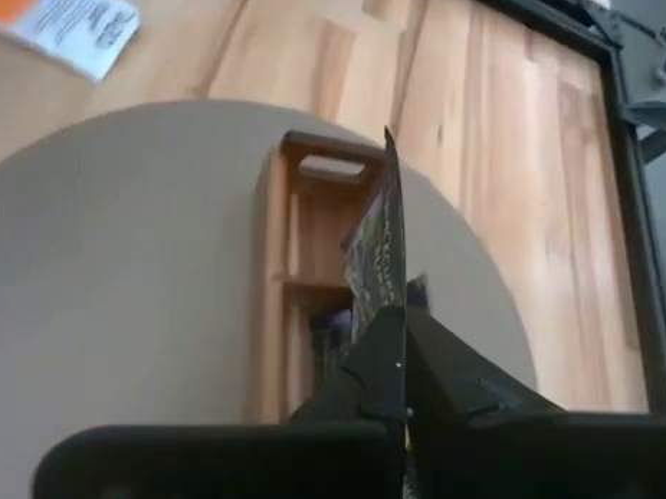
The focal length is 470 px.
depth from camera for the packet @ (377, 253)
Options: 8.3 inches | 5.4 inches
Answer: 5.4 inches
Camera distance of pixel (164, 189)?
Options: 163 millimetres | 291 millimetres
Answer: 291 millimetres
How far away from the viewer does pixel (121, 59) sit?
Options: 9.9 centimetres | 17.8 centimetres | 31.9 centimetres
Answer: 31.9 centimetres
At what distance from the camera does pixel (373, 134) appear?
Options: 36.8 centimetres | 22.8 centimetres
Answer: 36.8 centimetres
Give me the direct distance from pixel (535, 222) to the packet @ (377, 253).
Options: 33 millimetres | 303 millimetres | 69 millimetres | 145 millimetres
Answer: 303 millimetres
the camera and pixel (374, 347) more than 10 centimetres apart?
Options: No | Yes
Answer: No
